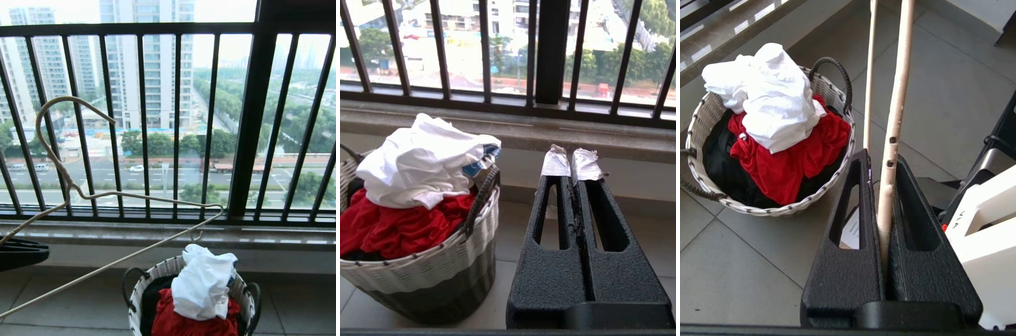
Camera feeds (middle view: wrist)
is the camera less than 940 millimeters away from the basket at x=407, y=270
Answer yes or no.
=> yes
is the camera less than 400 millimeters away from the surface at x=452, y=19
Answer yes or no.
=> no
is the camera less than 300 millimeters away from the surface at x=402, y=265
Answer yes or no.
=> no
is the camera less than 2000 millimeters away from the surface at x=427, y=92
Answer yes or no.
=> yes
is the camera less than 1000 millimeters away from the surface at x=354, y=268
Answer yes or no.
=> yes
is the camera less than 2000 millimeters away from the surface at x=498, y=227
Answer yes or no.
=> yes
